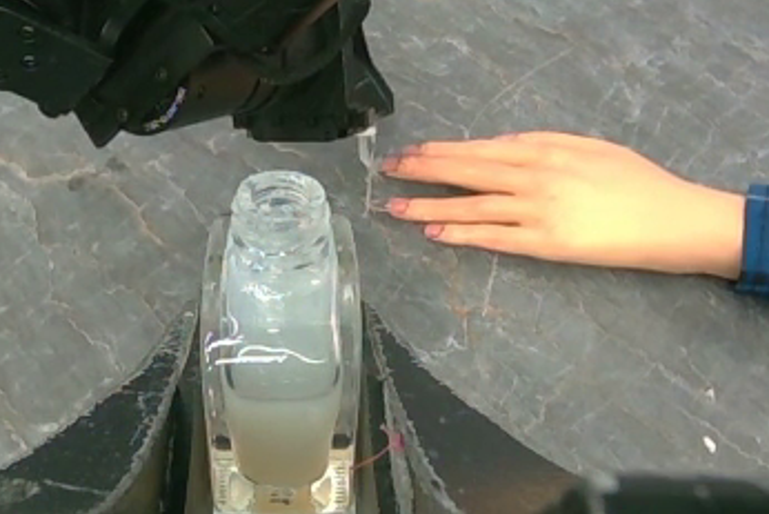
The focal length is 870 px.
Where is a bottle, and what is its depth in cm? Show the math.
Position in the image: (281, 325)
Endpoints: (203, 343), (358, 343)
Size in pixels = 358 − 203 = 155 px
Physical size ≈ 2.1 cm
Depth = focal length × physical size / size in pixels = 870 × 2.1 / 155 = 11.8 cm
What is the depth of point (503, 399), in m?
0.43
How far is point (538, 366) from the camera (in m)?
0.44
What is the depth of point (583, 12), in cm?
59.9
